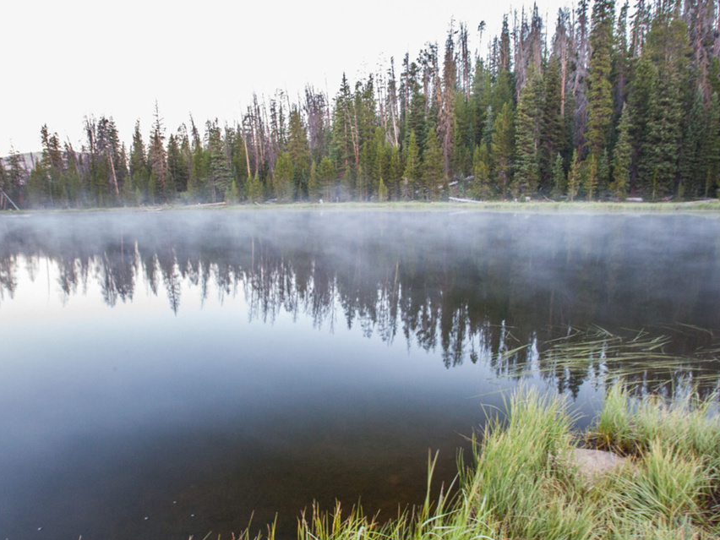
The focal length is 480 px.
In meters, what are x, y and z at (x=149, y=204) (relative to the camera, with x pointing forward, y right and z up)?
(55.21, -23.78, 7.38)

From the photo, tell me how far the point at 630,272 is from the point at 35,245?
953 inches

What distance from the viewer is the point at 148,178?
5673cm

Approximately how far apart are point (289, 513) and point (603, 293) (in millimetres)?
9464

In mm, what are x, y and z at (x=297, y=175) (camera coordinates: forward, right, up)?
(49914, -6397, 9644)

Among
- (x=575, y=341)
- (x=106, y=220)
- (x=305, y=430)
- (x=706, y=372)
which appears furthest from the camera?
(x=106, y=220)

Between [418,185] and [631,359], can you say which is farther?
[418,185]

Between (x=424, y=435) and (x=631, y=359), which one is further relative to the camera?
(x=631, y=359)

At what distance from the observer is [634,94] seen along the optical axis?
3517 centimetres

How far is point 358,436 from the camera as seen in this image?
4.59 m

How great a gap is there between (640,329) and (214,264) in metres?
12.4

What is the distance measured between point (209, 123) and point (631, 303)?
67195 millimetres

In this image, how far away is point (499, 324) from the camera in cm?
842

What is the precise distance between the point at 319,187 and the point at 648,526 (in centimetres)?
4571

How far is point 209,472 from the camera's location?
4069 millimetres

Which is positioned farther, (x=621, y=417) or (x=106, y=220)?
(x=106, y=220)

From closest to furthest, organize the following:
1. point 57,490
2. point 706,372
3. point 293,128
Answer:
point 57,490 → point 706,372 → point 293,128

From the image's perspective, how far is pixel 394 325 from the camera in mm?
8649

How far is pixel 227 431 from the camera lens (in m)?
4.84

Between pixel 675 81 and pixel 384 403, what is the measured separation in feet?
124

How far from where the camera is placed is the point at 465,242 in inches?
788

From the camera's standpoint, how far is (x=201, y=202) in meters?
53.9

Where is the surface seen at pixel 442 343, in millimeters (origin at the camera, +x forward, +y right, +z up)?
(7461, 1298, -1157)
